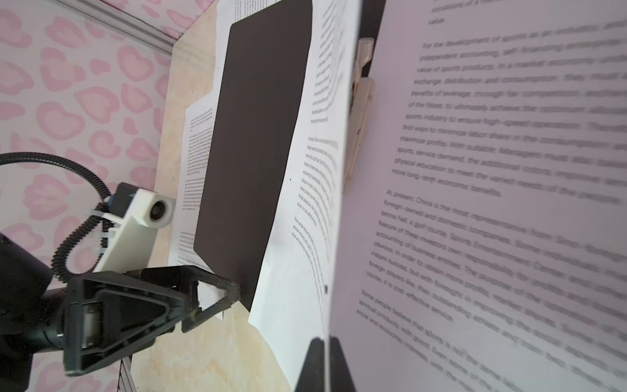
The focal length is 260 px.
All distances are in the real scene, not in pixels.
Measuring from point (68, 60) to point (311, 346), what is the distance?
30.03 inches

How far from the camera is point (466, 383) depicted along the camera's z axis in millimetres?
123

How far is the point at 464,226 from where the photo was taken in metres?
0.133

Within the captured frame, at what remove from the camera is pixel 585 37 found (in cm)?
10.9

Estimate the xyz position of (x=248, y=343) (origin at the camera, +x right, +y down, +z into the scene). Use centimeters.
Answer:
(-6.6, 14.3, 26.9)

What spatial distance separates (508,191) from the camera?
4.75 inches

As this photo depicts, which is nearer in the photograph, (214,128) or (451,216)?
(451,216)

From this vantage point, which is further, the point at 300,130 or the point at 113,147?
the point at 113,147

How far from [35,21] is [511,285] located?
0.831 meters

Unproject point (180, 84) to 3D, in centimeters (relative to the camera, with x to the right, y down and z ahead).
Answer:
(-26.7, -21.0, 54.2)

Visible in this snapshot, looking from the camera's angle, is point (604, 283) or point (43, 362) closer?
point (604, 283)

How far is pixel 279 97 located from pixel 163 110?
21.63 inches

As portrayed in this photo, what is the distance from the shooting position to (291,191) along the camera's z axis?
0.234 m

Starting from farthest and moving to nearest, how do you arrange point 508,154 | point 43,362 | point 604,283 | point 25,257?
1. point 43,362
2. point 25,257
3. point 508,154
4. point 604,283

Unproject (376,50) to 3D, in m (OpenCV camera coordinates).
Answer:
(0.046, -0.098, 0.188)

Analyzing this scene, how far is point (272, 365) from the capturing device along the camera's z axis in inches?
9.32

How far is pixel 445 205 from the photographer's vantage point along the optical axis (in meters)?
0.141

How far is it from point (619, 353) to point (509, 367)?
0.037 meters

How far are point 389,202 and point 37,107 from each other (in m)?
0.727

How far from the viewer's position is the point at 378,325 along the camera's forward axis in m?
0.161

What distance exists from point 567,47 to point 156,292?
277 millimetres

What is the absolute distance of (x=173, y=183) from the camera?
505 millimetres

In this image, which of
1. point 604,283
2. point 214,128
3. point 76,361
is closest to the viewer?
point 604,283
